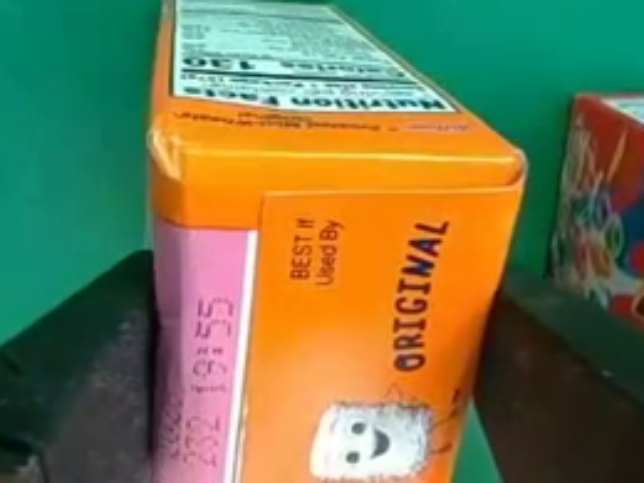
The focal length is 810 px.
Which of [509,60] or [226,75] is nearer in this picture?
[226,75]

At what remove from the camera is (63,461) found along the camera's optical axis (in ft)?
0.21

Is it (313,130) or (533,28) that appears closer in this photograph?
(313,130)

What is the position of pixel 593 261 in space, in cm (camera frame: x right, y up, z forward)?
(6.9, -0.5, 21.6)

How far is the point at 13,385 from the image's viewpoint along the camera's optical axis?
68 millimetres

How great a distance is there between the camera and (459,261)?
9.3 centimetres

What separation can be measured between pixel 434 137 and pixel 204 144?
0.090 feet

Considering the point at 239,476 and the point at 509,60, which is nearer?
the point at 239,476

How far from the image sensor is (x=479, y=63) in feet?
0.70

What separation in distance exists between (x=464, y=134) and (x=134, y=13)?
12.7cm

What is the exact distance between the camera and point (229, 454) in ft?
0.31

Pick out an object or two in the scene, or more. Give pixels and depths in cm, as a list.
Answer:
- upright orange toy cereal box (310,310): 9.0 cm

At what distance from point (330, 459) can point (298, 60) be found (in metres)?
0.06

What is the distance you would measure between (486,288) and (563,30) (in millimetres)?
140

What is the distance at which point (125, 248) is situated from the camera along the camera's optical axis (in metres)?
0.22

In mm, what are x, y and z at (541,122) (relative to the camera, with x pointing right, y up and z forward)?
(59, 33, 224)

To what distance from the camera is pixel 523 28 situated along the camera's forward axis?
0.695 ft

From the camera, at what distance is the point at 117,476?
3.17 inches
